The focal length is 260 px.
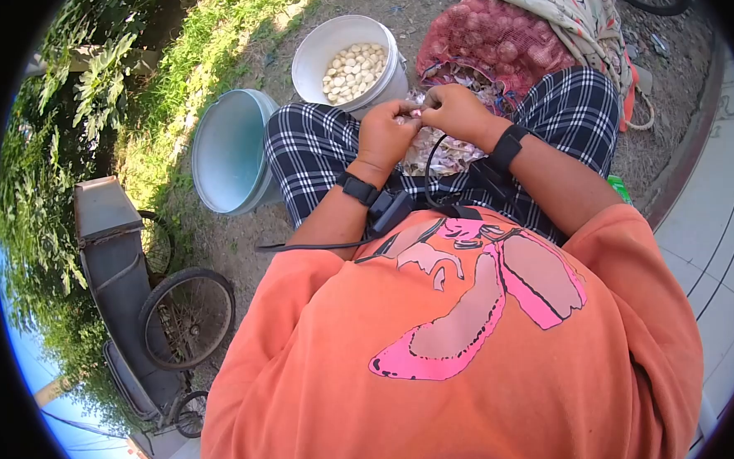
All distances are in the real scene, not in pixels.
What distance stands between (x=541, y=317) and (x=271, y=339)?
0.22 meters

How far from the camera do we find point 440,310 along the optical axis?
0.20m

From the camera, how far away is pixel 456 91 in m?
0.28

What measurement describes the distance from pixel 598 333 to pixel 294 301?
0.27m

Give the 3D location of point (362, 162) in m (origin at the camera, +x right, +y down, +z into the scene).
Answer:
(-0.007, -0.088, 0.326)

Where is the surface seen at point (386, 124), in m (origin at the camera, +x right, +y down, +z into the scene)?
(0.023, -0.133, 0.307)

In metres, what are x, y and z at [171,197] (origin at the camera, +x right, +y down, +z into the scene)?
(-1.154, -0.178, 1.173)

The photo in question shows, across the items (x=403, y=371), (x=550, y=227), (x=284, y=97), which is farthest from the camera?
(x=284, y=97)

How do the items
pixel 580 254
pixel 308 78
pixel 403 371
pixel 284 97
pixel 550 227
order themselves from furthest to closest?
pixel 284 97
pixel 308 78
pixel 550 227
pixel 580 254
pixel 403 371

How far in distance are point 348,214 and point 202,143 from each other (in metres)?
0.54

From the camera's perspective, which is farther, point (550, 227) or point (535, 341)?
point (550, 227)

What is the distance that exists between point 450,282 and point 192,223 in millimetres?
1379

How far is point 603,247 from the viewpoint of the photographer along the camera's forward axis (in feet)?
0.52

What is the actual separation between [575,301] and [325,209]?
29.1 centimetres

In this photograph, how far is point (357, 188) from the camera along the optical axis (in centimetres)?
31.3

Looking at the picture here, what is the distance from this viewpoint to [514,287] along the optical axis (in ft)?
0.52

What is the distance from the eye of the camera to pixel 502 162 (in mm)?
265

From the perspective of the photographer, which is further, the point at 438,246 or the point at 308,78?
the point at 308,78

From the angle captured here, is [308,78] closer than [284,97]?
Yes

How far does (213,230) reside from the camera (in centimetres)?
107.2

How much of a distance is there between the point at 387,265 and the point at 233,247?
3.280ft

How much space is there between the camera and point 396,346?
0.16 metres

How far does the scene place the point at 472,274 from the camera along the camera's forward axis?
200 millimetres
